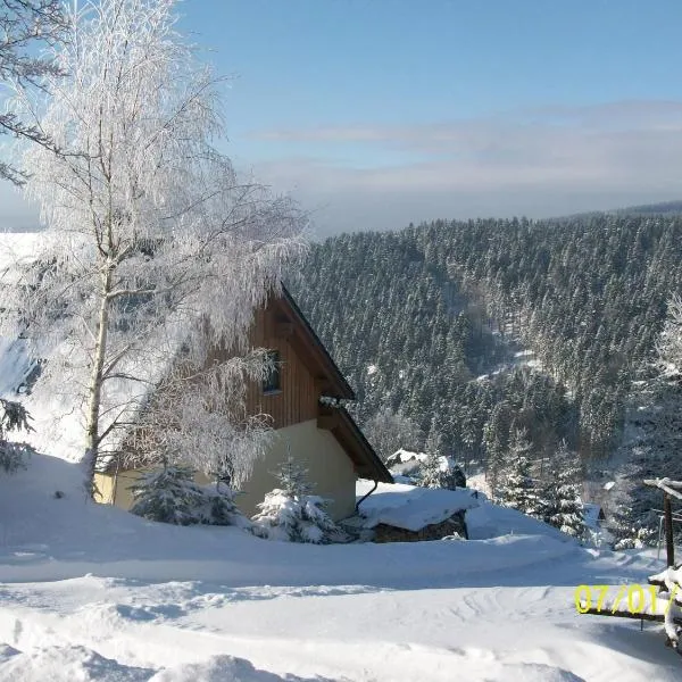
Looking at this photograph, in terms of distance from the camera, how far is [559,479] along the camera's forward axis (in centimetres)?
4431

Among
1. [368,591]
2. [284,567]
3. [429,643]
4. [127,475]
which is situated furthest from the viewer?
[127,475]

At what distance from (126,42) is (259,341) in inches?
274

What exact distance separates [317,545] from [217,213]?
17.6 ft

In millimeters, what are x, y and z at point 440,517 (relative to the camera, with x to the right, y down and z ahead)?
(2484, 4414, 17656)

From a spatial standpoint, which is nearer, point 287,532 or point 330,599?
point 330,599

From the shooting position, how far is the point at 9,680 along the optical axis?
11.8 feet

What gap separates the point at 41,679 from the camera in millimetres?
3592

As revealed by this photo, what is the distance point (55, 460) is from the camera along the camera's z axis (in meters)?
9.98

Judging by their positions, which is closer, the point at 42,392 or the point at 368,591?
the point at 368,591

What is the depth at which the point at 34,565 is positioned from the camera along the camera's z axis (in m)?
7.91

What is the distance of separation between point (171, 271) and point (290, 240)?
1.80 meters

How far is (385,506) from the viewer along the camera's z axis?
19391 mm

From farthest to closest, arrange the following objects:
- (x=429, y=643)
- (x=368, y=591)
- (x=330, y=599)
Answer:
(x=368, y=591) → (x=330, y=599) → (x=429, y=643)

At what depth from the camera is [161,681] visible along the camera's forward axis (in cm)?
339

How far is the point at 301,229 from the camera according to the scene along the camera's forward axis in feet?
35.3

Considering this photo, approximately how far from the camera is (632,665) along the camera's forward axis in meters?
4.60

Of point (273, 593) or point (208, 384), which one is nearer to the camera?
point (273, 593)

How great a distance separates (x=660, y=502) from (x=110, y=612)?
2151 centimetres

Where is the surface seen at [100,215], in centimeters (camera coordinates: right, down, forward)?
(-347, -181, 1020)

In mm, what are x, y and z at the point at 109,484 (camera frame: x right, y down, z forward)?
(-4018, 2498, 12281)

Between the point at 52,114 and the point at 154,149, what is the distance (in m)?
1.47

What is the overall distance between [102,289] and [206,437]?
2675 millimetres
